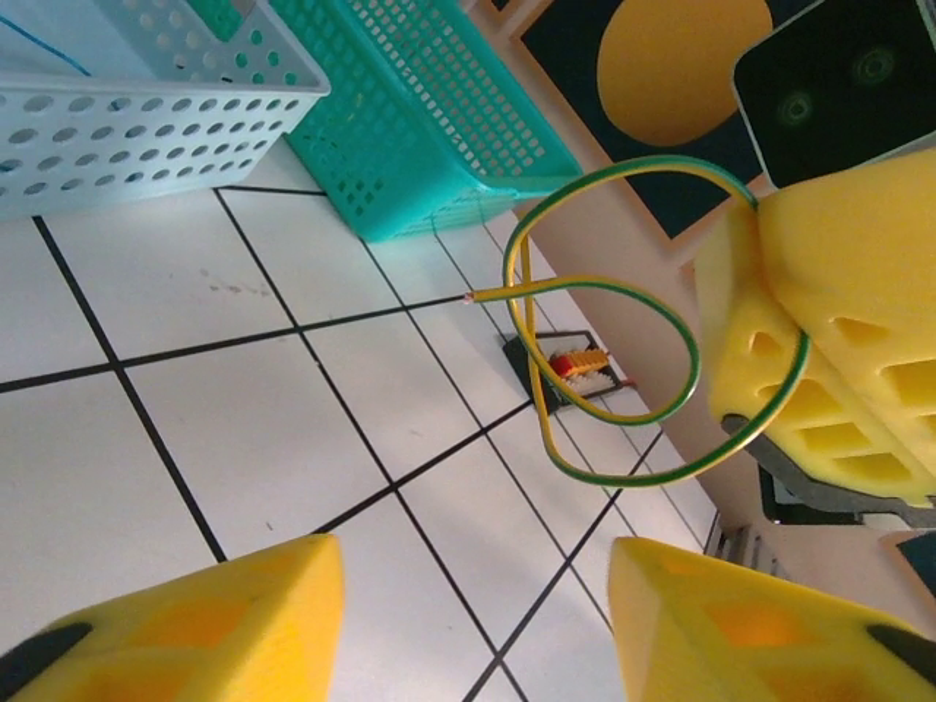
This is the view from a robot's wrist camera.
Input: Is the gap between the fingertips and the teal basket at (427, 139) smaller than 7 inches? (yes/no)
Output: no
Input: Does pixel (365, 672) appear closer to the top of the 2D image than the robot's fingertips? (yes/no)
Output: no
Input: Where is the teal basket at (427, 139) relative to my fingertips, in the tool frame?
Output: left: 1.0 inches, up: 1.4 inches and forward: 11.1 inches
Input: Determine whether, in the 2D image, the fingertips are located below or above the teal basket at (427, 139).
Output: below
